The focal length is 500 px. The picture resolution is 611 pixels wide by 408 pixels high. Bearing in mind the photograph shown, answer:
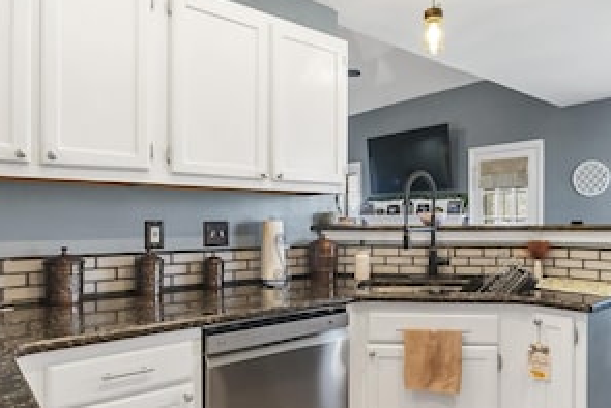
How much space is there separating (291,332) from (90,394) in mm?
680

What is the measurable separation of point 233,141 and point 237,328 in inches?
35.1

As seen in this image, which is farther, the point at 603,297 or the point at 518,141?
the point at 518,141

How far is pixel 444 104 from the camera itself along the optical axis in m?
6.25

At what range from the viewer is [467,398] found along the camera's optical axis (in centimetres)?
202

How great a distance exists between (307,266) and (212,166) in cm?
89

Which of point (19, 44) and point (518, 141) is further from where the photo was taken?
point (518, 141)

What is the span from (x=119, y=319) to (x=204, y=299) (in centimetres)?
49

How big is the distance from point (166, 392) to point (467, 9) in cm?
269

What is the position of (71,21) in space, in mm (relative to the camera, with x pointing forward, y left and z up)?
(1904, 802, 635)

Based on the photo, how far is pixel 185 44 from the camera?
2153 mm

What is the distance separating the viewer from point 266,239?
2.52 m

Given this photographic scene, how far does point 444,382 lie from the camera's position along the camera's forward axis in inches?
78.8

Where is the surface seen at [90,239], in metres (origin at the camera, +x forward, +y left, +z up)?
(2.22, 0.88, -0.15)

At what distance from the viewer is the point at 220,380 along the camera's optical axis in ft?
5.54

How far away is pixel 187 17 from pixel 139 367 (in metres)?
1.39

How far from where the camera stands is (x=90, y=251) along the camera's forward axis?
2213 mm

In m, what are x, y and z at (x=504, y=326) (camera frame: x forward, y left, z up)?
(2.01, -0.84, -0.52)

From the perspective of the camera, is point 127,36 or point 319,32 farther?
point 319,32

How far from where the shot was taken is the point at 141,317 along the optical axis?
1.71 meters

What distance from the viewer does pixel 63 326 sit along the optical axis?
1614mm

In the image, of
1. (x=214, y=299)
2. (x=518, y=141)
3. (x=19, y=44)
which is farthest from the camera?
(x=518, y=141)

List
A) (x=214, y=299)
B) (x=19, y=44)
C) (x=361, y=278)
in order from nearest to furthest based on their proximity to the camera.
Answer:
1. (x=19, y=44)
2. (x=214, y=299)
3. (x=361, y=278)
